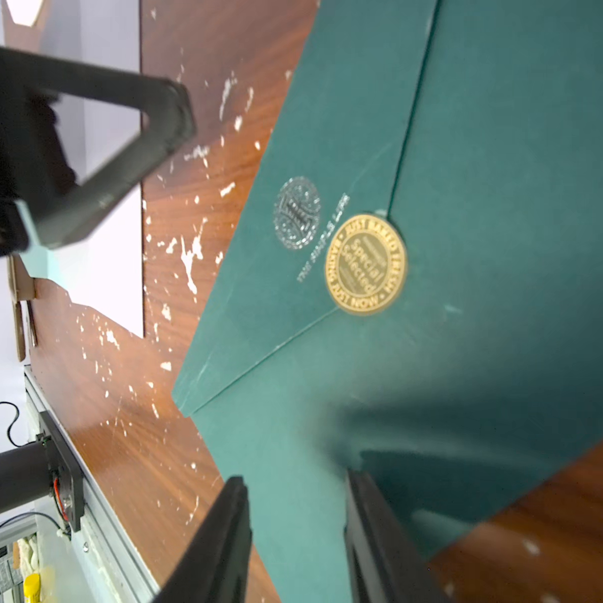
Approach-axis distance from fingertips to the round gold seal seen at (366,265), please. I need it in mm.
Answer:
Approx. 30mm.
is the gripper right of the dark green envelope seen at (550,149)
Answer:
No.
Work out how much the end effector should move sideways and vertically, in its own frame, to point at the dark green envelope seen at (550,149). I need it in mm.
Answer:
Right by 52mm, up by 83mm.
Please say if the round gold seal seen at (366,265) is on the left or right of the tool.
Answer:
Right.
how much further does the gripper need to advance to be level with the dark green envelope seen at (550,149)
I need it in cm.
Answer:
Approx. 1.0cm.
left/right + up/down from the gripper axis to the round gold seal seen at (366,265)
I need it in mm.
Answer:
Right by 23mm, up by 53mm.
